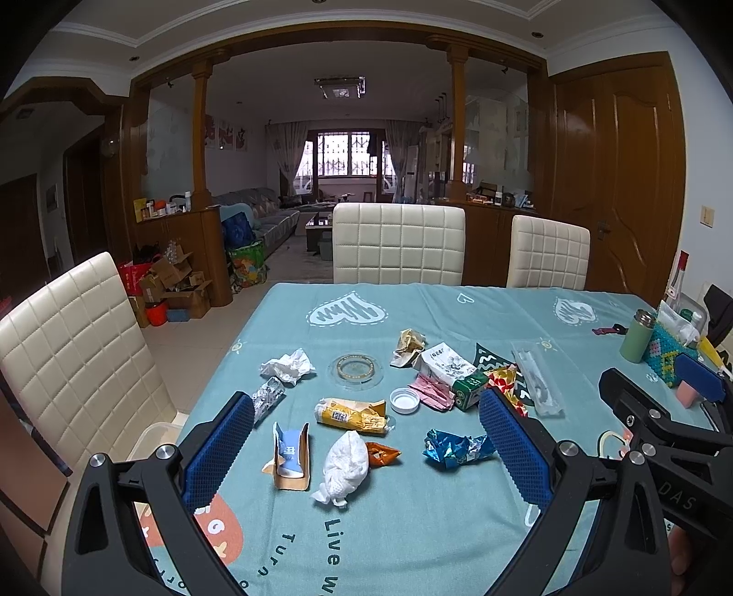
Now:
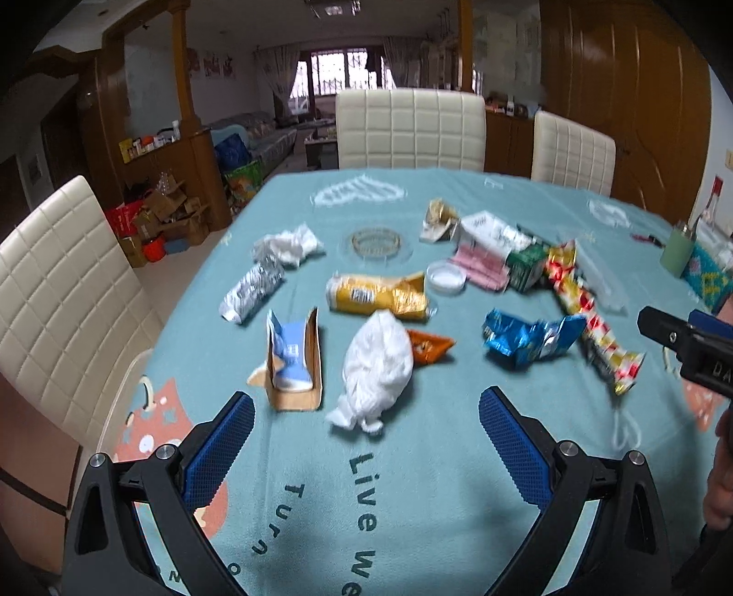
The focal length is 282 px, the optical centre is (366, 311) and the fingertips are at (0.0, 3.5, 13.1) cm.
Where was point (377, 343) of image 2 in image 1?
[346, 453]
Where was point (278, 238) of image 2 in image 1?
[281, 363]
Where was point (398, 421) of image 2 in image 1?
[358, 500]
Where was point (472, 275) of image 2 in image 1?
[425, 398]
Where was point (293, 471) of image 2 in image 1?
[288, 526]
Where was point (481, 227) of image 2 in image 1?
[438, 357]
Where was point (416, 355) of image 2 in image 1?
[373, 460]
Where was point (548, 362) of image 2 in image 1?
[474, 464]
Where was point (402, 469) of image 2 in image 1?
[358, 530]
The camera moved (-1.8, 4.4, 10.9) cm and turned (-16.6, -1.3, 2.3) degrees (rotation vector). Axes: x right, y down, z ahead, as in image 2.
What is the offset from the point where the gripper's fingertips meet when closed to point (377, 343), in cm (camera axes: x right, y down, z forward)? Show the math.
Same point in image 1: (346, 453)
Lens distortion: too large to triangulate
Depth by eye ≈ 18.8 cm
Right of the camera = (x - centre x) × depth / focal length = (377 - 366) × 18.8 / 282 = 0.7 cm
Down from the camera = (y - centre y) × depth / focal length = (343 - 311) × 18.8 / 282 = 2.1 cm
From the fingertips = (right, down, depth) - fingertips = (0.7, 2.1, 18.8) - (0.0, 3.5, 13.1) = (0.7, -1.4, 5.7) cm
Would the fingertips close on that exact spot? no
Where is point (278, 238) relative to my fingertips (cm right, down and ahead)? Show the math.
Same point in image 1: (281, 363)
Lens distortion: too large to triangulate
Depth by eye ≈ 29.3 cm
Right of the camera ≈ -9.7 cm
Down from the camera ≈ -8.0 cm
From the fingertips = (right, down, depth) - fingertips = (-9.7, -8.0, 29.3) - (0.0, 3.5, 13.1) = (-9.7, -11.5, 16.2) cm
Would the fingertips close on that exact spot? no
